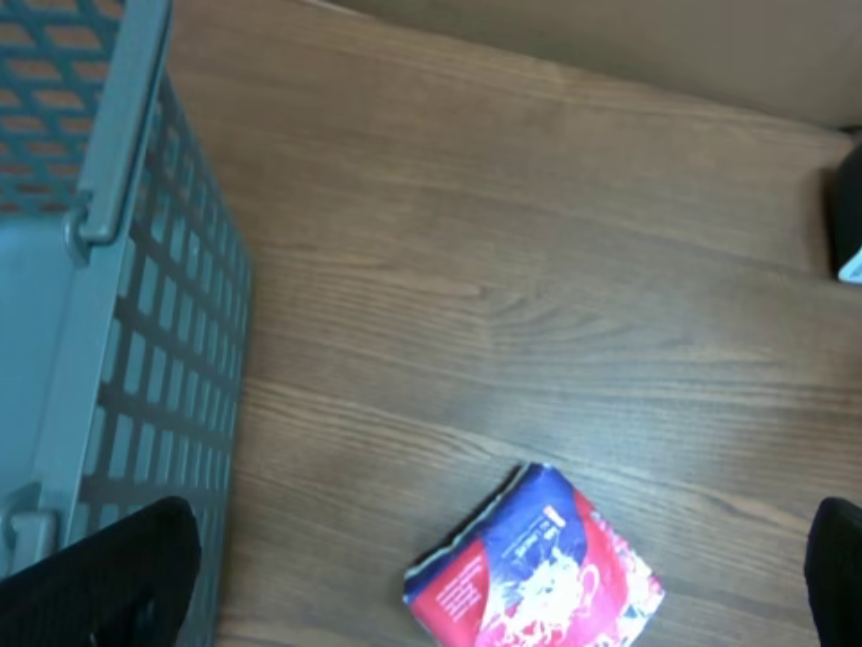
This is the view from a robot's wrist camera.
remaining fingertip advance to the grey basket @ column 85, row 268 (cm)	13
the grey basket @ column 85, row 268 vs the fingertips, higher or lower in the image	higher
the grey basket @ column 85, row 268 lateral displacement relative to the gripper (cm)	left: 15
